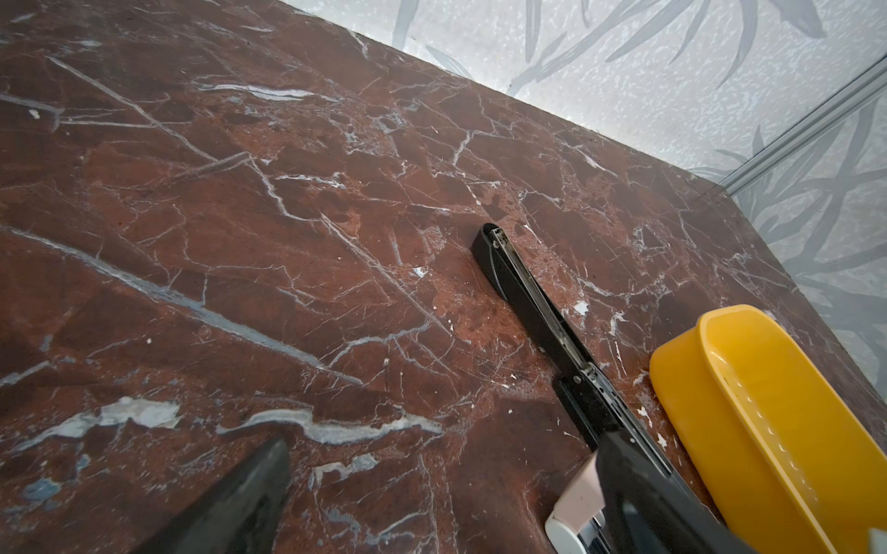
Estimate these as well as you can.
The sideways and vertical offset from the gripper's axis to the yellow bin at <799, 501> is 23.4 centimeters right and 12.6 centimeters down.
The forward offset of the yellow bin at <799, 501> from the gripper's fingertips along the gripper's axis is 5.5 centimeters.
